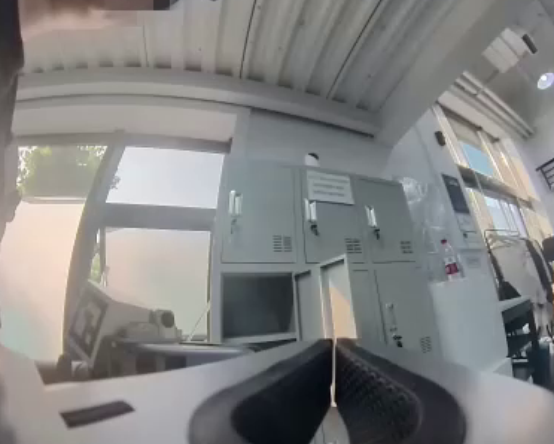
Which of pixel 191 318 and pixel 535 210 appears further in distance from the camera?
pixel 535 210

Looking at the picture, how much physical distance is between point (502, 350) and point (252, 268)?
1357 millimetres

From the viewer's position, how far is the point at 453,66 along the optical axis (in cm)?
104.9

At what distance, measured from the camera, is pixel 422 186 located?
1.208 metres

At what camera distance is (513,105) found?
3.030 meters

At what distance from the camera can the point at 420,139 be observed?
2037 mm

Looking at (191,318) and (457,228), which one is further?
(457,228)

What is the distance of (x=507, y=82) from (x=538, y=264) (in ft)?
13.764

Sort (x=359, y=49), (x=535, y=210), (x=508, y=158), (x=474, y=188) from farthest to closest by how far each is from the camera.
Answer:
(x=508, y=158)
(x=535, y=210)
(x=474, y=188)
(x=359, y=49)

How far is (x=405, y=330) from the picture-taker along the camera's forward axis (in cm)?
74.3

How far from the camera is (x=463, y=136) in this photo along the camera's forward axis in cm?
321.2

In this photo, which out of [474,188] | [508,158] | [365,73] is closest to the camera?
[365,73]

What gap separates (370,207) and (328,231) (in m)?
0.259

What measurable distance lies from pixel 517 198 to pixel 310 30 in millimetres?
4549

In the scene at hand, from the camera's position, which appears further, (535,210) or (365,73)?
(535,210)

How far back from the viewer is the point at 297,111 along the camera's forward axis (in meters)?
1.684

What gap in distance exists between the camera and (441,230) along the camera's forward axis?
108.2cm

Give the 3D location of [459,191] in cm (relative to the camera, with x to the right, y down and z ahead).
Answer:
(185.2, -34.8, 182.8)

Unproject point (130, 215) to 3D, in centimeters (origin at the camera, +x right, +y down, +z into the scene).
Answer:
(-102.0, -5.2, 151.6)

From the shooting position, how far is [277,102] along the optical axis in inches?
63.94

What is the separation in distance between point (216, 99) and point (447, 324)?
6.564 ft

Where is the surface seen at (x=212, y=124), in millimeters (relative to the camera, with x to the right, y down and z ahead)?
(-513, -736, 1701)

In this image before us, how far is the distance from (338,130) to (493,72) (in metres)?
4.284
